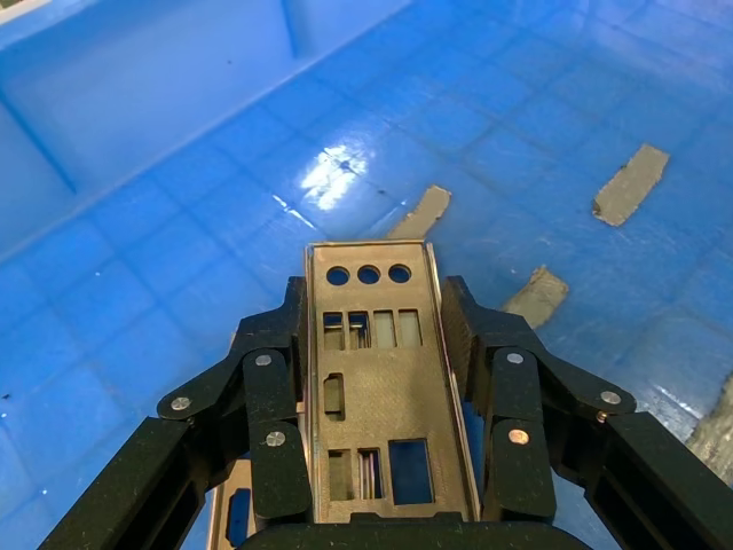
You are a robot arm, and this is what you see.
Operator: Looking at this photo, what's the depth of the tray floor at x=84, y=344 (cm)? Number only.
Robot: 17
Operator: Which has the lower depth value, the point at x=377, y=473 or the point at x=408, y=189?
Robot: point at x=377, y=473
Operator: Which one's nearer, the point at x=155, y=300 or the point at x=162, y=167?
Robot: point at x=155, y=300
Operator: Can you estimate how far the tray floor at x=84, y=344 is from the plate at x=377, y=366 (cm)? Number only.
Robot: 10
